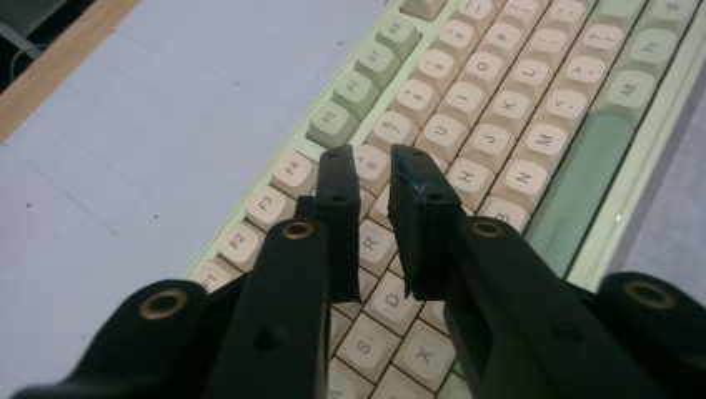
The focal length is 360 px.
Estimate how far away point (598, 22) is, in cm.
16.0
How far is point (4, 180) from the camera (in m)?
0.255
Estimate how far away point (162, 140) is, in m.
0.235
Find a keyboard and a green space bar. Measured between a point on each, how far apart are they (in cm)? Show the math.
Keyboard: at (533, 88), depth ≈ 15.3 cm
Green space bar: at (560, 223), depth ≈ 13.0 cm
Offset in the image plane ≈ 5.6 cm
Depth offset = 15.3 - 13.0 = 2.3 cm
Straight-line distance = √(offset in the image plane² + depth offset²) = √(5.6² + 2.3²) = 6.1 cm
